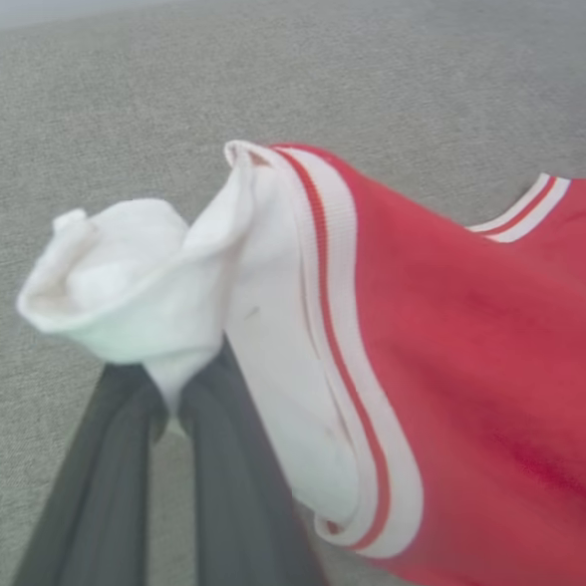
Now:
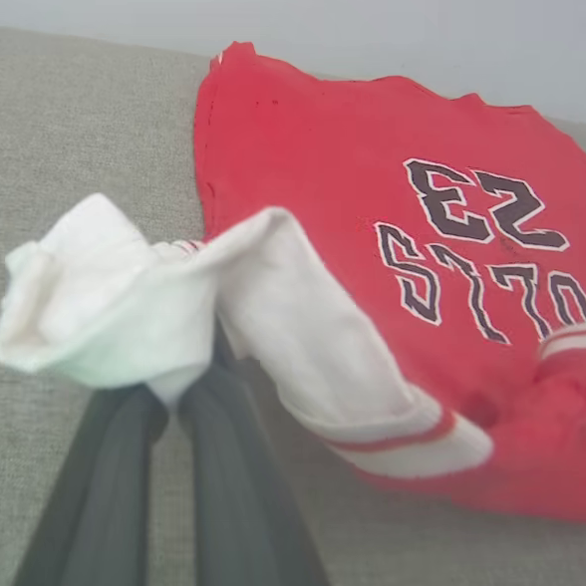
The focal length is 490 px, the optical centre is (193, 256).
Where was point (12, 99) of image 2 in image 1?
out of view
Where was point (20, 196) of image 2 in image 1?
out of view
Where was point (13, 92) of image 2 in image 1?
out of view
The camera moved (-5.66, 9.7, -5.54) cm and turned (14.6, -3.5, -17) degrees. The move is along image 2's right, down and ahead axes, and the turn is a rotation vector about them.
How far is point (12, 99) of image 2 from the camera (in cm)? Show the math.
Match in image 1: out of view, so can't triangulate
Estimated depth ≈ 31.4 cm
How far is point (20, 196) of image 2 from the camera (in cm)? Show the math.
Match in image 1: out of view, so can't triangulate
Estimated depth ≈ 24.6 cm
